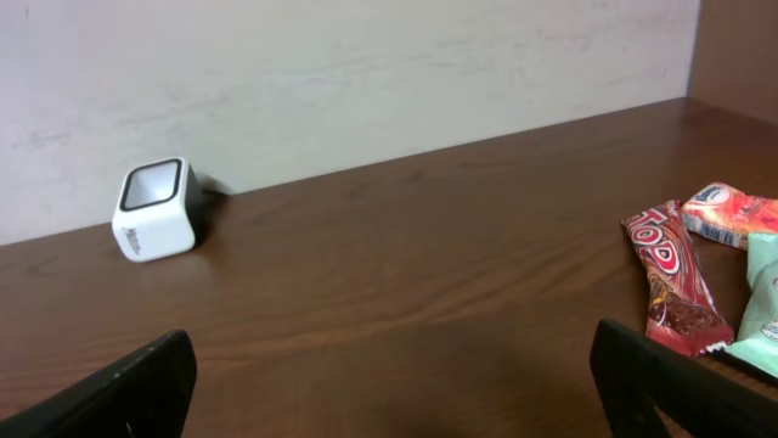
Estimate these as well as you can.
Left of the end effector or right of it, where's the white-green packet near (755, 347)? Right
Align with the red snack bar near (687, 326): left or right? Right
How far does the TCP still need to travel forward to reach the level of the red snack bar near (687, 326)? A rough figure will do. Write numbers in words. Thirteen centimetres
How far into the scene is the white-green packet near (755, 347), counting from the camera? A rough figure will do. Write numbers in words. Twenty-two centimetres
